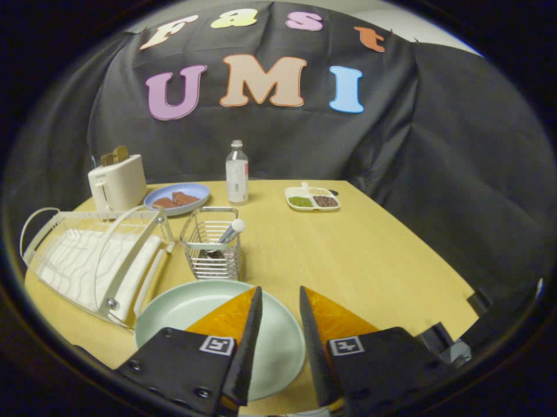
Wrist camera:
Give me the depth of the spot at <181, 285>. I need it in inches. 8.5in
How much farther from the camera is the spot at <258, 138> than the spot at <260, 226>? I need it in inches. 11.9in
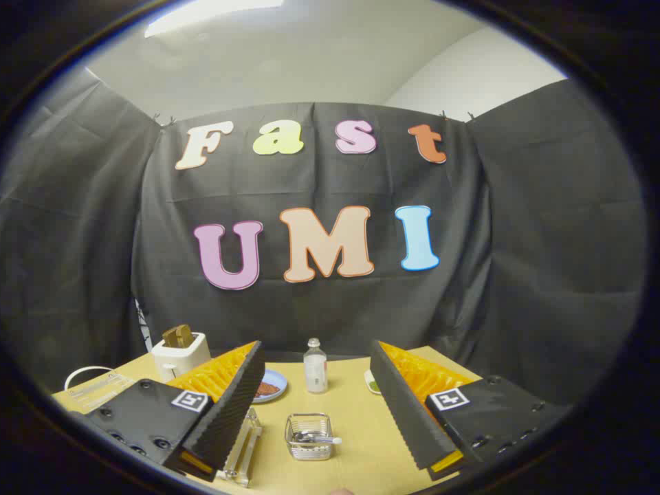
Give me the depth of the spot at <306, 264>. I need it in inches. 32.8in
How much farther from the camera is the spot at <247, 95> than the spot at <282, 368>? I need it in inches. 30.5in
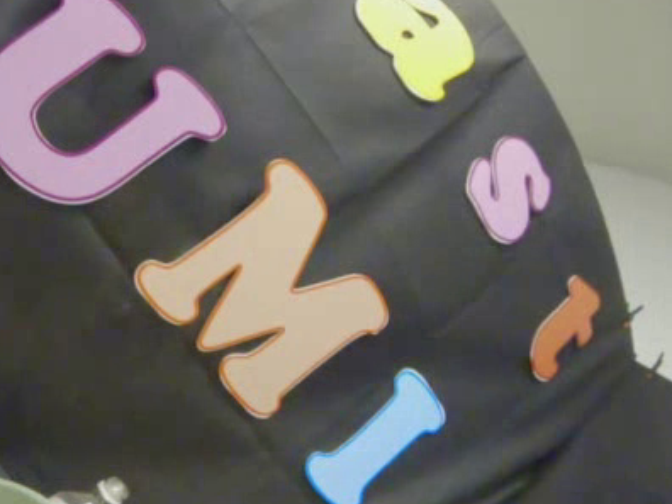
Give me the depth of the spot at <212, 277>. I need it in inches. 30.0in
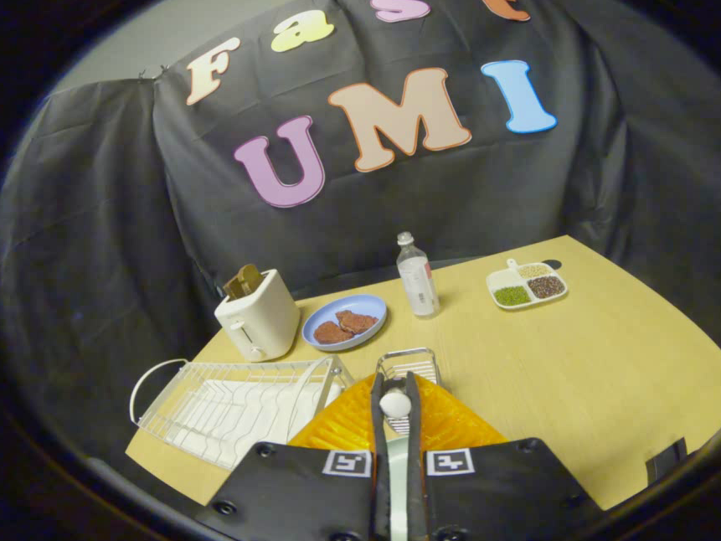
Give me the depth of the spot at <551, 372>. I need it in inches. 11.4in
